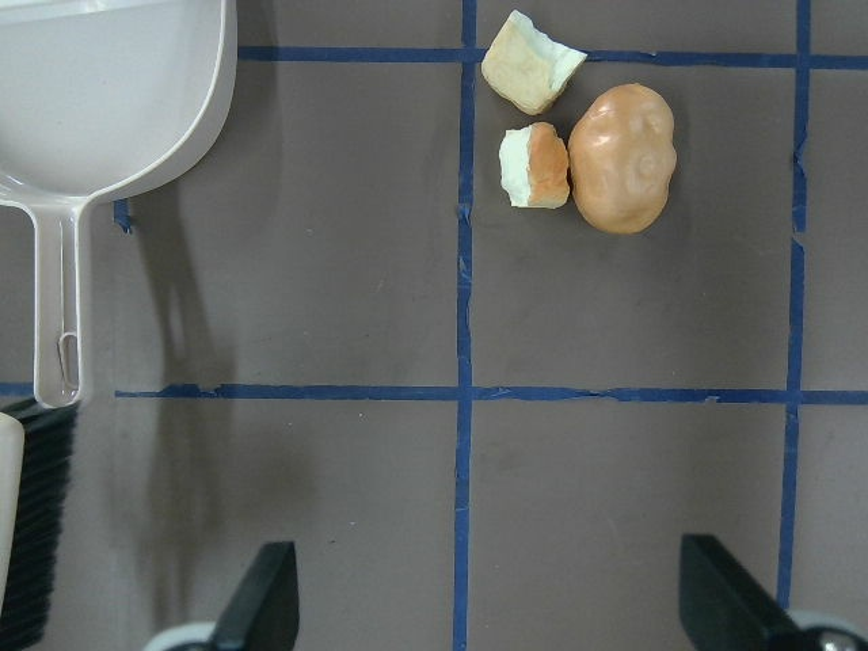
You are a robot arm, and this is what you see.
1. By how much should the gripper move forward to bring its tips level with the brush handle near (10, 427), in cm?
17.3cm
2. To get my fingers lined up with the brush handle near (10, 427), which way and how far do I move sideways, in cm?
Left by 24.0cm
